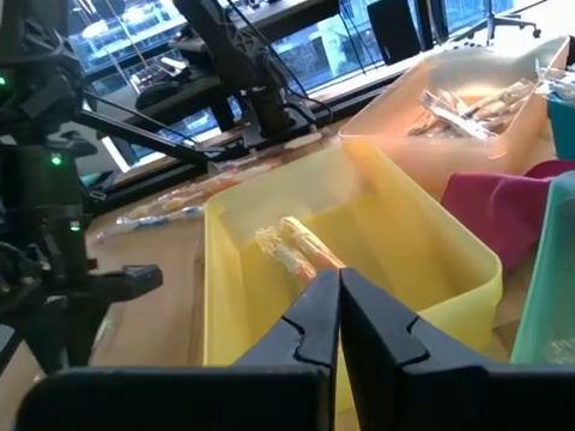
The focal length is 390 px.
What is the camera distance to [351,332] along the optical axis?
8.6cm

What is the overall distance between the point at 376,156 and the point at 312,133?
0.266 meters

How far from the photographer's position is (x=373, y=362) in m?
0.072

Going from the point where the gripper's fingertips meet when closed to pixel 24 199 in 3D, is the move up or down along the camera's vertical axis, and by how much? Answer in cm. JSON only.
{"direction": "up", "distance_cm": 3.1}

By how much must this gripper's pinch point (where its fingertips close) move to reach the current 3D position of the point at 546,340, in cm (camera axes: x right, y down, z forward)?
(13.8, 5.6, 11.2)

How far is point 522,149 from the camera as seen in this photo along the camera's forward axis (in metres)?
0.360

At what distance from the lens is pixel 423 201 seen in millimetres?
299

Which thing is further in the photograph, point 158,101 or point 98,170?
point 98,170

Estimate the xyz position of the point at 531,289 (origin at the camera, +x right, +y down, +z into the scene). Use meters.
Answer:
(0.126, 0.038, 0.192)

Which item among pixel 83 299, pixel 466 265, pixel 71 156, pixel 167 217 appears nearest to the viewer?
pixel 466 265

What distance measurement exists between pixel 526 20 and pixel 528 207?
3.708m

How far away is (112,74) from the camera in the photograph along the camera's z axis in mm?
3376

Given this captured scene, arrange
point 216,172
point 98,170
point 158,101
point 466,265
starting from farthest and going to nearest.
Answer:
point 98,170 > point 158,101 > point 216,172 > point 466,265

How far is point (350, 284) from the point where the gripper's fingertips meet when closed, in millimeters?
18

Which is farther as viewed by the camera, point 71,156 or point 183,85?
point 183,85

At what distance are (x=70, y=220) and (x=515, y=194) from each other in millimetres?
352

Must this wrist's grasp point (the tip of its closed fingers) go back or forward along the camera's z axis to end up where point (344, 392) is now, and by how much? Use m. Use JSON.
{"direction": "forward", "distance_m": 0.128}

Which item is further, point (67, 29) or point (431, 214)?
point (67, 29)

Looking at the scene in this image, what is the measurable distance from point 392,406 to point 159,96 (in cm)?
104.9

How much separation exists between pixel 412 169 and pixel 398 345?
0.356m

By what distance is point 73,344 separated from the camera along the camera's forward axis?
328 mm

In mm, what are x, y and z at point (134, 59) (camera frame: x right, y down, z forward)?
(-1285, -1319, 3307)

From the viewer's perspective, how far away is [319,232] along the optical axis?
41.3 centimetres

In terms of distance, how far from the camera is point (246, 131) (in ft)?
2.271

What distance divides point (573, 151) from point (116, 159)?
3677 mm

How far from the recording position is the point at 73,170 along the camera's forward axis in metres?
0.344

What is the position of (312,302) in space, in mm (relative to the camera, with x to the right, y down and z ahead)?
(5, 18, 80)
